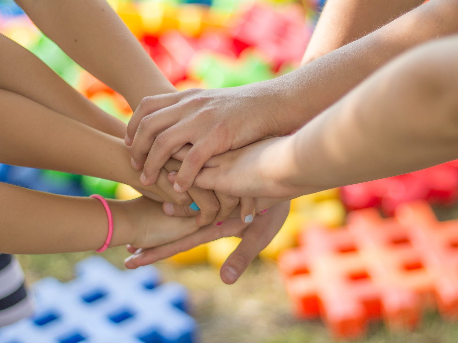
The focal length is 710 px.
the pink rubber bracelet camera range - 67.2cm
lens-to-spot at 41,213 distance - 63.4cm
depth of the spot at 200,95 - 66.4cm
Euclidean the spot at 200,95–the pink rubber bracelet located at 109,222 - 14.7cm
the spot at 44,22 camera depth - 70.8cm
the spot at 168,238 observed depth - 70.3cm
